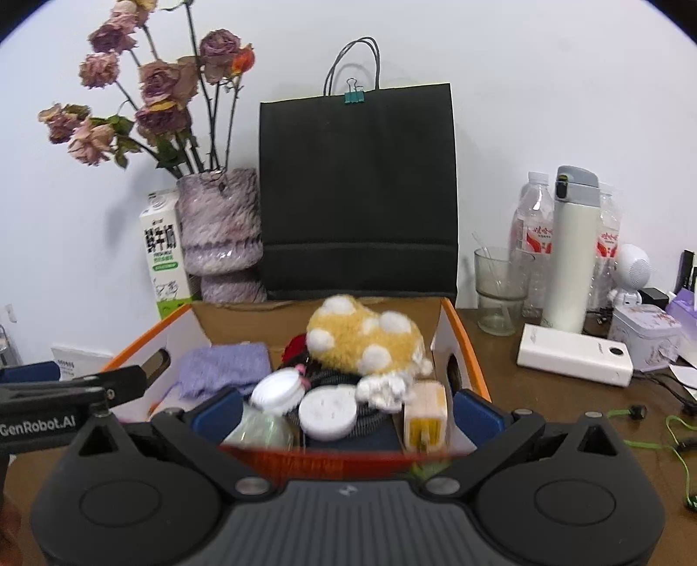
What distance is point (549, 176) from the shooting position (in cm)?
41.9

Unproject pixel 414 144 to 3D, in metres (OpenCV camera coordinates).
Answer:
(0.077, -0.202, 0.344)

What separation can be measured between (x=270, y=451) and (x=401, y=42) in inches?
21.98

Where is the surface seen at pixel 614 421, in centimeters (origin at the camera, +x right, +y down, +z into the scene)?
(26.6, 10.9, 23.1)

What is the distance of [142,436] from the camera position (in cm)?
7.3

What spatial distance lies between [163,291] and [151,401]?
26.5cm

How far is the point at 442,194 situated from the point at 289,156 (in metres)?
0.20

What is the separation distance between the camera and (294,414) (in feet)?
0.74

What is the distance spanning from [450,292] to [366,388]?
22.5 cm

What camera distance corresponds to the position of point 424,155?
345 mm

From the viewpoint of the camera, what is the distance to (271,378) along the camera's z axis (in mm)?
250

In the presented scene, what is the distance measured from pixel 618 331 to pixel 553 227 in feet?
0.55

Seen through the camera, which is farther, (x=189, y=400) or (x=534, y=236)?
(x=534, y=236)

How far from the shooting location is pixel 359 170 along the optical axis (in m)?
0.38

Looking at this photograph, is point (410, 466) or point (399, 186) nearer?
point (410, 466)

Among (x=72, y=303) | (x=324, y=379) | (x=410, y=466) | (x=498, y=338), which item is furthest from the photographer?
(x=72, y=303)

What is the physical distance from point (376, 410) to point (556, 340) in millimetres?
256

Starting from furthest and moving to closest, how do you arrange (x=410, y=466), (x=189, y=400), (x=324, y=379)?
(x=324, y=379) > (x=189, y=400) > (x=410, y=466)

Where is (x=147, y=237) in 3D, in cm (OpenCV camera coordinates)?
(-33.8, -12.8, 45.2)

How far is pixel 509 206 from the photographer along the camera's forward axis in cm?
45.7

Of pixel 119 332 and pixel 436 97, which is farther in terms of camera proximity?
pixel 119 332

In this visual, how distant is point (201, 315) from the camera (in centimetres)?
40.1

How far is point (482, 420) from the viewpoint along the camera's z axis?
107 millimetres
